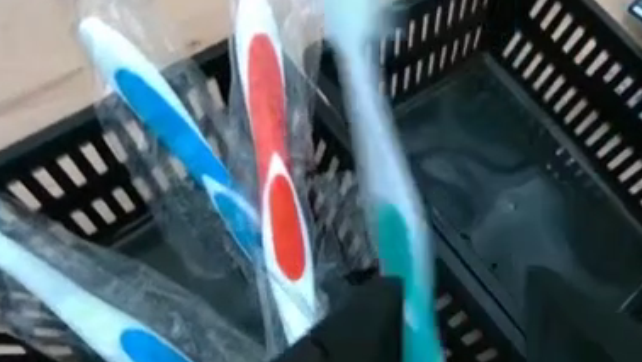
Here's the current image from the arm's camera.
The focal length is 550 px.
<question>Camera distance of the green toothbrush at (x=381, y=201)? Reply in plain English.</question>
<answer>The distance between the camera and the green toothbrush at (x=381, y=201) comes out to 15.4 cm.</answer>
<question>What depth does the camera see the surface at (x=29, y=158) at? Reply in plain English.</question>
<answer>The z-distance from the camera to the surface at (x=29, y=158) is 16.2 cm.</answer>
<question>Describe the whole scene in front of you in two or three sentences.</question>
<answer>Several white toothbrushes with coloured grips, some in clear plastic wrappers, are in or above a black slotted plastic basket. Another black basket beside it looks empty, and both rest on a light wood-toned surface. The dark tips of the gripper are visible at the bottom of the view.</answer>
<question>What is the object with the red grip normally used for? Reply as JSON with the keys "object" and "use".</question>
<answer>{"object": "toothbrush", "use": "brushing teeth"}</answer>
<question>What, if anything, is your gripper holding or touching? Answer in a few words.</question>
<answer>Apparently a green and white toothbrush.</answer>
